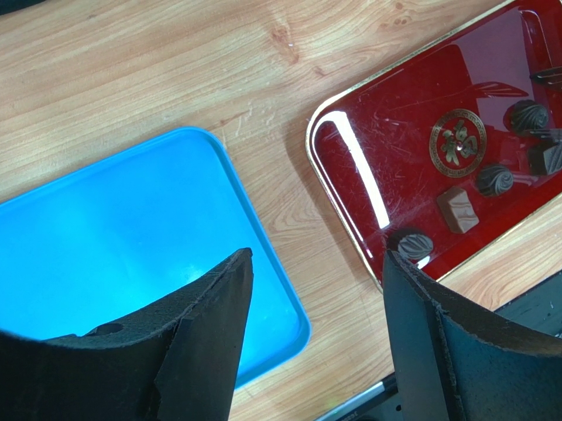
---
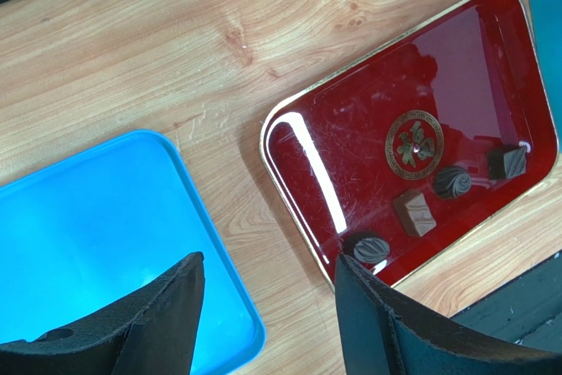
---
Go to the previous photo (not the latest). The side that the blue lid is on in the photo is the left.
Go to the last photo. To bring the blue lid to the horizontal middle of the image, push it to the right.
